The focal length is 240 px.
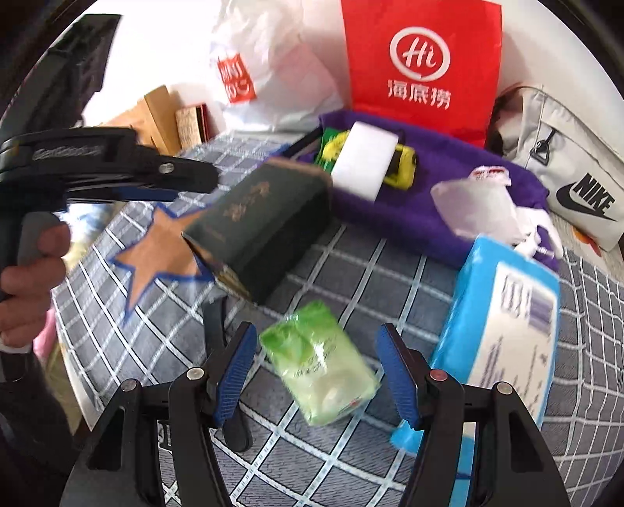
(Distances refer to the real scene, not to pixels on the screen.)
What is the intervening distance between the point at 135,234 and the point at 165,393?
1.025 ft

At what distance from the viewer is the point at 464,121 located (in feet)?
0.83

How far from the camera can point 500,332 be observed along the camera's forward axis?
108 millimetres

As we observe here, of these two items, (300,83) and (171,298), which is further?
(300,83)

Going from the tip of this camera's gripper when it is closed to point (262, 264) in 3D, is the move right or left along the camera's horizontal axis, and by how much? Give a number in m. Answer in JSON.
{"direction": "left", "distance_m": 0.042}

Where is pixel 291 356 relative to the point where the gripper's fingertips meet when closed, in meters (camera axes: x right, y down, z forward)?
(-0.018, 0.023, 0.020)

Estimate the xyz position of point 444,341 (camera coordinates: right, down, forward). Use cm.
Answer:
(7.7, 4.6, 12.6)

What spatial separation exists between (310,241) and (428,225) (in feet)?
0.35

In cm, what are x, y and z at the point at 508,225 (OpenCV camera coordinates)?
(20.0, -4.2, 19.0)

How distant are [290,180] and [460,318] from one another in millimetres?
168

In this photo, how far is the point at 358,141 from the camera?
221 millimetres

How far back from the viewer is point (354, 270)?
212mm

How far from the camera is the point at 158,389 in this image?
65mm

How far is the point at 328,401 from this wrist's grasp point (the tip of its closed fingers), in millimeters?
46

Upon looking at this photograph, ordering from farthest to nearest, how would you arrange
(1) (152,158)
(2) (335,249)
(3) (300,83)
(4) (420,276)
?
(3) (300,83), (2) (335,249), (4) (420,276), (1) (152,158)

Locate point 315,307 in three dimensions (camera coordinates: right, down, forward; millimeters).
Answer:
(-1, 30, 168)

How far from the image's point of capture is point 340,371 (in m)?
0.14

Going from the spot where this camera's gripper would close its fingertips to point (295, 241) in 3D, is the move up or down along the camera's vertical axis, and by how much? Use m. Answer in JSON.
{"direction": "up", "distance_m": 0.056}

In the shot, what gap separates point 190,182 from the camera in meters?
0.11

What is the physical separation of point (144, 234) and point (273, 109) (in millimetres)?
279

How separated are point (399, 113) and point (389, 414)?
1.268 feet

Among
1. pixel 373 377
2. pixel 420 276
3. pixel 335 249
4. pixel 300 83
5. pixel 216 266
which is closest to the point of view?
pixel 373 377

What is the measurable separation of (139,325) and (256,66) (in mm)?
373

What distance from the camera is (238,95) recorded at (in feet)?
1.03

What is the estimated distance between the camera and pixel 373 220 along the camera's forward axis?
0.22m

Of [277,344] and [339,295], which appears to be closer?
[277,344]

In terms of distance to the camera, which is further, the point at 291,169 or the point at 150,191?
the point at 291,169
